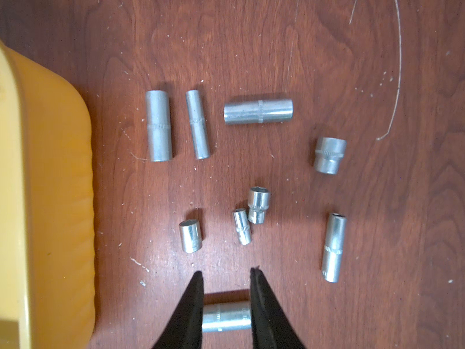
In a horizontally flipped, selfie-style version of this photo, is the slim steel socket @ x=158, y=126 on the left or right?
right

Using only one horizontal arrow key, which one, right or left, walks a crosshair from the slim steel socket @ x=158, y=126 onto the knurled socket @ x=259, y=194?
right

